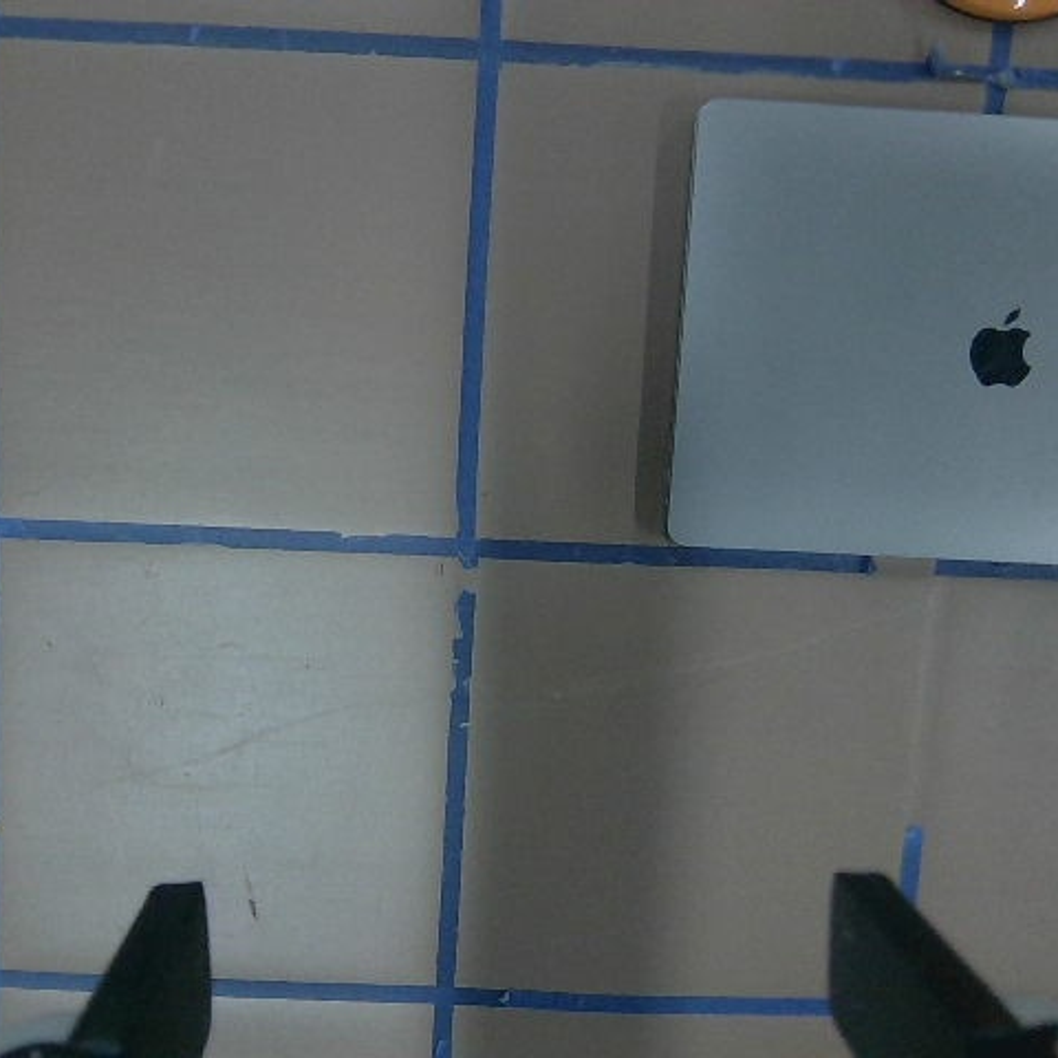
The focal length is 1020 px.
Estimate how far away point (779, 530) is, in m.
0.51
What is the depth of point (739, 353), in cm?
50.1
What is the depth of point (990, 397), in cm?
50.3
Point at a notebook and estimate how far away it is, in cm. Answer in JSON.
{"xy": [904, 333], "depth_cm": 49.9}
